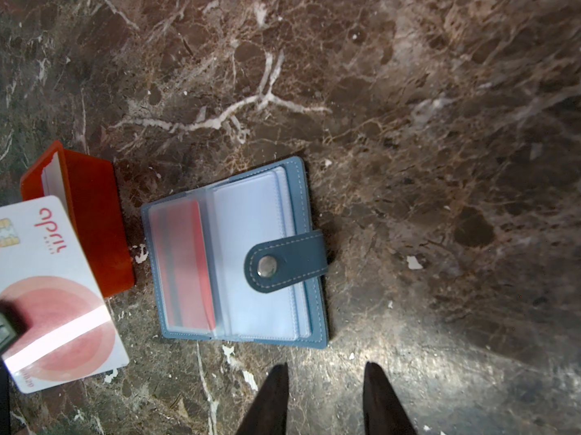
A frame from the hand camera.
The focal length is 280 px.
To be placed on the cards at (48, 175), does the held credit card at (40, 281) have to go down or up in the frame?
(1) up
(2) down
-> 1
Determine whether the cards at (48, 175) lies to the left or right of the gripper fingers in image coordinates.
(1) left
(2) right
-> 1
In the photo, do the fingertips sit to the right or to the left of the held credit card at (40, 281)?
(1) left
(2) right
-> 2
If the gripper picked up the cards at (48, 175), would it bring it closer to the camera or farther from the camera to place it at the held credit card at (40, 281)?
(1) farther
(2) closer
-> 2
